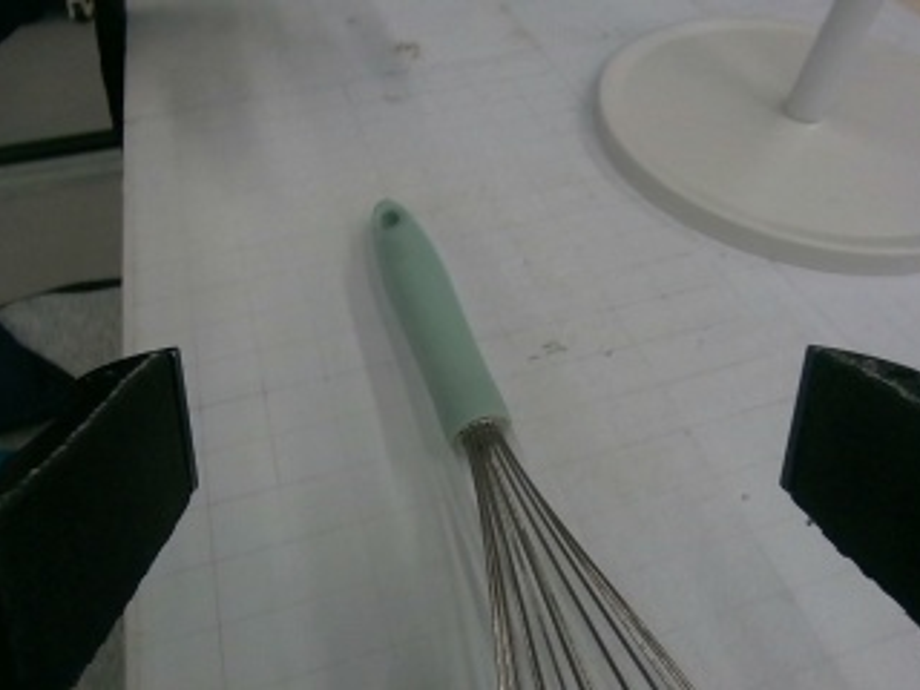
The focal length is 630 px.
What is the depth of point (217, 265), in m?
0.27
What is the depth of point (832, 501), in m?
0.09
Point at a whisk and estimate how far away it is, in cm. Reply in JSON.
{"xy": [573, 639], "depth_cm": 18.0}
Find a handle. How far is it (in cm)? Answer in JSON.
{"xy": [464, 395], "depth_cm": 20.0}
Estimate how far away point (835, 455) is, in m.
0.08
